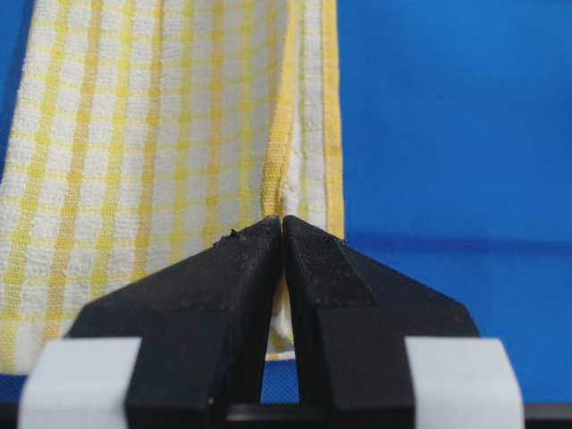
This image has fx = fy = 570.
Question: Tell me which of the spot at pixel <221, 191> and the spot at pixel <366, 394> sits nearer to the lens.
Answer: the spot at pixel <366, 394>

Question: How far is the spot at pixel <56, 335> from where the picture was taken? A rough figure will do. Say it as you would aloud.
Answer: one hundred ninety-eight millimetres

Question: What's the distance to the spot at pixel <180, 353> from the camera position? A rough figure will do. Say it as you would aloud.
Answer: seventy-seven millimetres

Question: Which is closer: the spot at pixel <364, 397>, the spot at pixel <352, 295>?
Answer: the spot at pixel <364, 397>

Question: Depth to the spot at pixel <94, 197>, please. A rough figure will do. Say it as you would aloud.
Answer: two hundred eighteen millimetres

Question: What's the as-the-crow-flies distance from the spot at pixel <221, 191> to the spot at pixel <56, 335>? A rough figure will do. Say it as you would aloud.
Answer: seventy-nine millimetres

